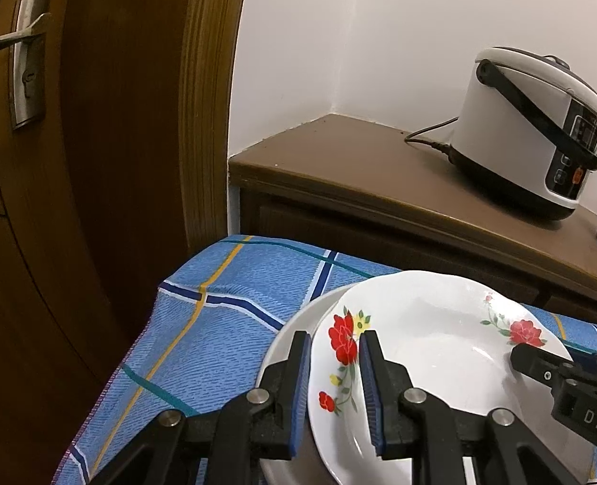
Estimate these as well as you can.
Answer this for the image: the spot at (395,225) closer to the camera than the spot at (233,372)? no
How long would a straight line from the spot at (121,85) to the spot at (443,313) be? around 30.3 cm
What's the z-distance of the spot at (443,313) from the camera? around 15.4 cm
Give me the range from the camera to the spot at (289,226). around 30.9 cm
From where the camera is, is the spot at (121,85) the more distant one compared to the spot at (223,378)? yes
